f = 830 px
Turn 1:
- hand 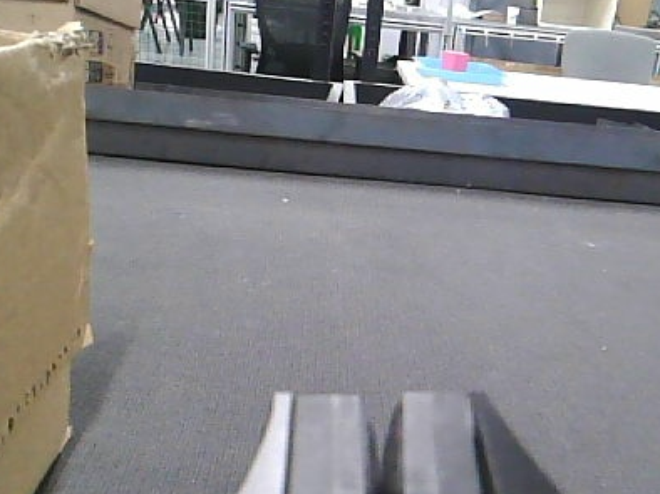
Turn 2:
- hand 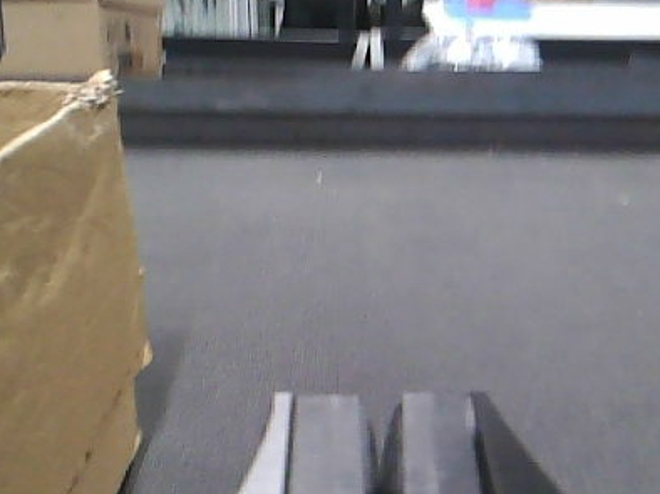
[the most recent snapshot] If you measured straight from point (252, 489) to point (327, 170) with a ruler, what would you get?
Around 32.2 in.
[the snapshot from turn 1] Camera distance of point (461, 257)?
28.8 in, roughly.
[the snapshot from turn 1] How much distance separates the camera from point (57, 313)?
14.1 in, roughly.
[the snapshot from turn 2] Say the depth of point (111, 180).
14.6 in.
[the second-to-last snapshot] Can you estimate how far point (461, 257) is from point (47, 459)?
Straight line: 17.1 in.
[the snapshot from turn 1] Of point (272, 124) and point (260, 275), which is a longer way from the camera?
My answer is point (272, 124).
